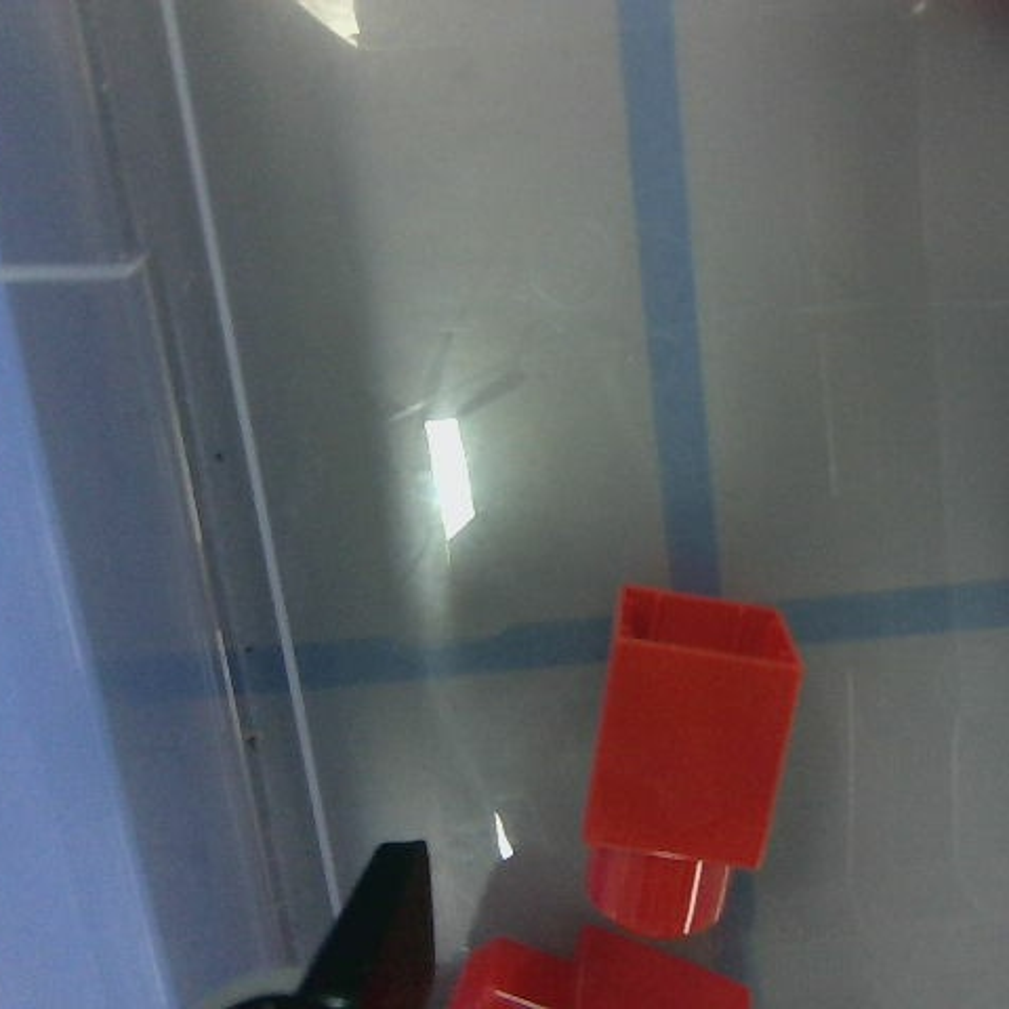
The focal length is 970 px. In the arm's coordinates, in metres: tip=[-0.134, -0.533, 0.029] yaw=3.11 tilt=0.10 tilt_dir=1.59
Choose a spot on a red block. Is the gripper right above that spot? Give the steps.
Red block: at (686, 749)
Where the gripper would land: (719, 841)
Offset right in the picture: about -0.006 m
Offset up in the picture: about 0.016 m
Picture right, in the arm's axes = (cos(yaw), sin(yaw)) = (cos(3.11), sin(3.11)) = (-1.000, 0.032)
Picture up, in the arm's axes = (-sin(yaw), cos(yaw)) = (-0.032, -1.000)
Move = offset right * picture right + offset up * picture up = -0.006 * (-1.000, 0.032) + 0.016 * (-0.032, -1.000) = (0.005, -0.016) m
Target = tip + move = (-0.134, -0.533) + (0.005, -0.016) = (-0.129, -0.549) m
Length of the move = sqrt(0.005^2 + (-0.016)^2) = 0.017 m
Lined up (within 0.02 m)? 0.017 < 0.02, so yes
